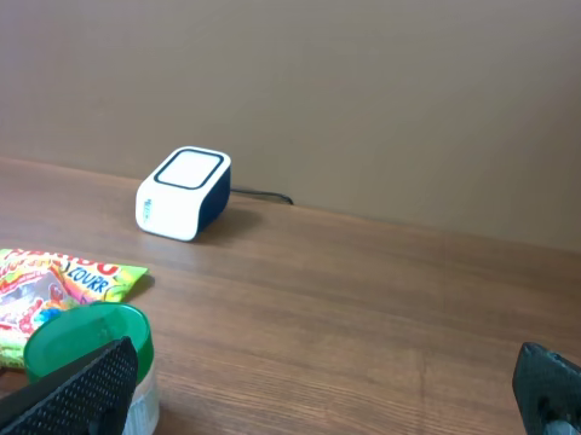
The gripper needs to line up with the small round container at (96,324); what side-to-side move does that take?
=> 14.0 centimetres to the left
Along the approach direction, how far is the small round container at (96,324) past the fingertips?
=> 11.5 centimetres
